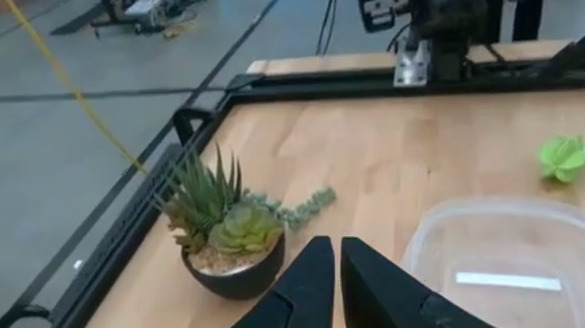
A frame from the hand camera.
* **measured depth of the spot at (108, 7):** 430.7 centimetres
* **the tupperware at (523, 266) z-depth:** 39.2 centimetres
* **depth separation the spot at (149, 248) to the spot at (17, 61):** 382.6 centimetres
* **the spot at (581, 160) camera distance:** 45.3 centimetres
